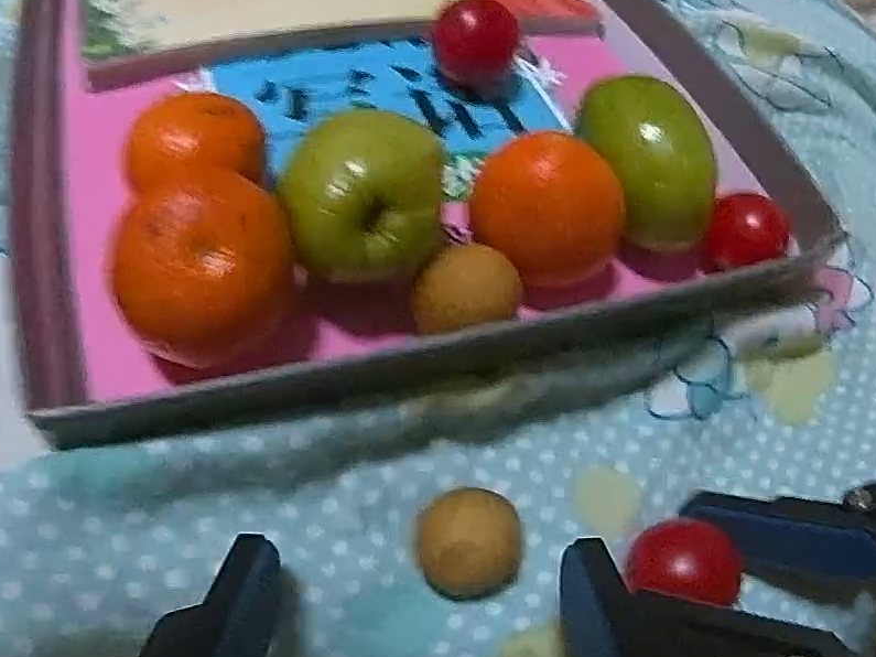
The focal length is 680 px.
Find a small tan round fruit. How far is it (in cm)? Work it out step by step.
Position in the image: (467, 559)
Endpoints: (468, 487), (468, 600)
Size in the image = 600 - 487 = 113 px
Actual size ≈ 2.4 cm
Distance = focal length * actual size / size in the image = 680 * 2.4 / 113 = 14.4 cm
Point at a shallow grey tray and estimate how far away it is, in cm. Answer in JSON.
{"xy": [43, 173], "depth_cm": 15.9}
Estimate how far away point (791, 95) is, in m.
0.273
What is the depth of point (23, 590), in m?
0.099
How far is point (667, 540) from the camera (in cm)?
15.3
